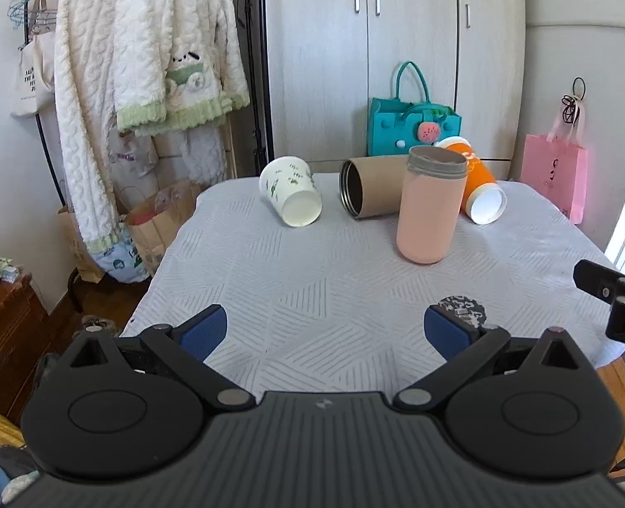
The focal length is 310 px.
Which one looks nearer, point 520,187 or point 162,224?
point 520,187

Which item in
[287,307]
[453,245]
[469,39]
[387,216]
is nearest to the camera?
[287,307]

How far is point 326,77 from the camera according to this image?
935 millimetres

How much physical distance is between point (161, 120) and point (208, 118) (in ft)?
0.527

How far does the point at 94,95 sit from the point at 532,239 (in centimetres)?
105.6

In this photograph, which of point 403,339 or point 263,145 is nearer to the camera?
point 403,339

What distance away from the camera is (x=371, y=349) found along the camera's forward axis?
0.764ft

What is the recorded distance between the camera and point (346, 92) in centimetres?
97.0

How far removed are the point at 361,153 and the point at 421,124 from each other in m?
0.309

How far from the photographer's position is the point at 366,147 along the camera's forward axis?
1.093 meters

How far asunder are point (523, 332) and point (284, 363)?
21.4 cm

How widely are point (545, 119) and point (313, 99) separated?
3.050 ft

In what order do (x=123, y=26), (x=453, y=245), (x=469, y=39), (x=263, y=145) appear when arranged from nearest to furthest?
(x=453, y=245), (x=123, y=26), (x=469, y=39), (x=263, y=145)

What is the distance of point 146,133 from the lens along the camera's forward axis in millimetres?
658

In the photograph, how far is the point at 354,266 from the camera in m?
0.320

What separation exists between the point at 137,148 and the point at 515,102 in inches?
63.37

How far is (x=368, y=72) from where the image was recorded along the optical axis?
3.047 feet

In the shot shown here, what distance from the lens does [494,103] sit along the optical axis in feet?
3.257

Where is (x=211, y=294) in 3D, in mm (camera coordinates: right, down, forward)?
(-99, 41, 289)

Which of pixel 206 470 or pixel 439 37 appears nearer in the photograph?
pixel 206 470

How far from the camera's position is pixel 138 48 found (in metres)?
0.468

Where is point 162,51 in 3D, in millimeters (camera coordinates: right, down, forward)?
(-342, -447, 521)

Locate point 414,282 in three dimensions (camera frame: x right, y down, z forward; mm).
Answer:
(102, 29, 296)
